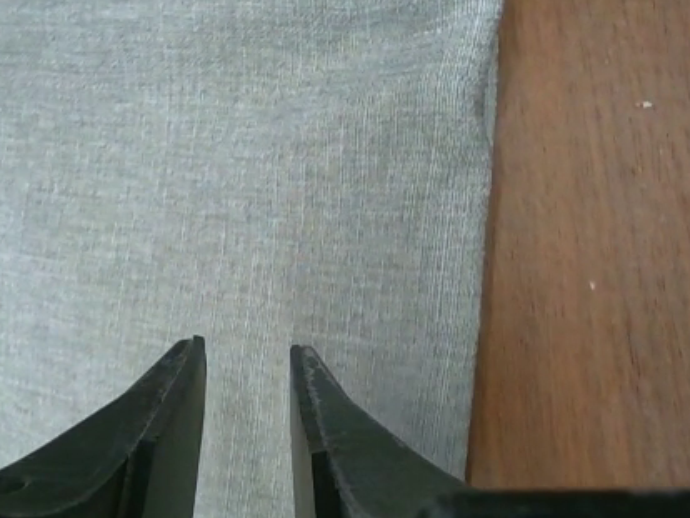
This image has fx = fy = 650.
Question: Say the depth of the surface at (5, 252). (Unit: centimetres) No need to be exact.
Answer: The surface at (5, 252) sits about 22 centimetres away.

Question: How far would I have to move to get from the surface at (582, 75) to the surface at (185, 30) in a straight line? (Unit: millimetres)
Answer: 115 millimetres or so.

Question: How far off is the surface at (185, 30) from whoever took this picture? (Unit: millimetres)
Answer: It's about 194 millimetres away.

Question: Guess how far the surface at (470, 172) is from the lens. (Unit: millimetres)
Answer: 178 millimetres or so.

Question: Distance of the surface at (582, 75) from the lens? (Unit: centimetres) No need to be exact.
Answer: Close to 18 centimetres.

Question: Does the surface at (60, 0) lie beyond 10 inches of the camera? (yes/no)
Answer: No

